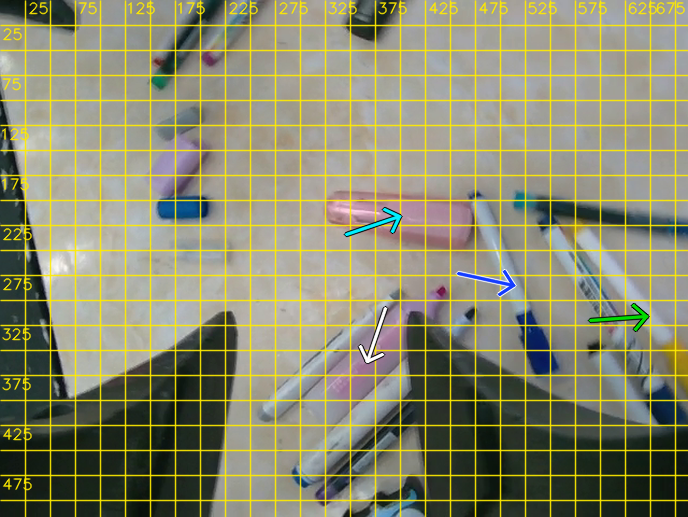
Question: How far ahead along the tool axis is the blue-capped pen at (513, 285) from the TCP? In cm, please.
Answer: 7.2 cm

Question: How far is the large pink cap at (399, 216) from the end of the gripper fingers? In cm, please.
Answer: 13.4 cm

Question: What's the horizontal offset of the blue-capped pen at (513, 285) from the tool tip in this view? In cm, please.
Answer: right by 10.2 cm

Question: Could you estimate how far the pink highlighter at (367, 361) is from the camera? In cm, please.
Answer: 26.0 cm

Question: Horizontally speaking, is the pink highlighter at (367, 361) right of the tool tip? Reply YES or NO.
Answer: YES

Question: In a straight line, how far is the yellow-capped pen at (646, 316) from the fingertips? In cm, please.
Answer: 18.7 cm

